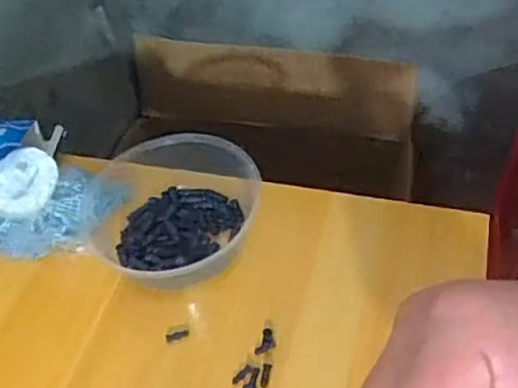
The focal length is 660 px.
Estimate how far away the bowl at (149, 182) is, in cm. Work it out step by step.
Edges: (96, 224), (252, 224)
True size ≈ 13.0 cm
Size in the image = 252 − 96 = 156 px
Distance from the camera = focal length × true size / size in the image = 660 × 13.0 / 156 = 55.0 cm
